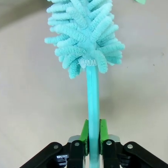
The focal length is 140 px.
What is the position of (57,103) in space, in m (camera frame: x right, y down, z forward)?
(-0.050, 0.036, 0.258)

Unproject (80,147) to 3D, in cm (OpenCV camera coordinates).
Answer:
(-0.2, 4.6, 9.5)

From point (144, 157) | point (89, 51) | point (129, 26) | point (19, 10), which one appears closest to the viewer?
point (144, 157)

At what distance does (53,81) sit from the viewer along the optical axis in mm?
252

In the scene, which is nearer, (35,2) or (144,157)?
(144,157)

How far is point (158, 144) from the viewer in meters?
0.225

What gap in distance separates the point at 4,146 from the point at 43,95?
0.223 meters

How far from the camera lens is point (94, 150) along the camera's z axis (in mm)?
115

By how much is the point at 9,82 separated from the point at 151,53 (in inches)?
11.32

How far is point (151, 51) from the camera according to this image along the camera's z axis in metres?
0.204

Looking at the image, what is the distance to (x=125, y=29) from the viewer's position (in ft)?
0.681

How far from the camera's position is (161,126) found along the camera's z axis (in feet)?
0.720

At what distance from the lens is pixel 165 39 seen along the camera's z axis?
7.62 inches

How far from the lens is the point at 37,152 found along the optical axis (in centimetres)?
29.6

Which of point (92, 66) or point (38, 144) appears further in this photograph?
point (38, 144)

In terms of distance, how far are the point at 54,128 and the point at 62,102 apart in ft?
0.197

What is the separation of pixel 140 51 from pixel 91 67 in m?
0.127
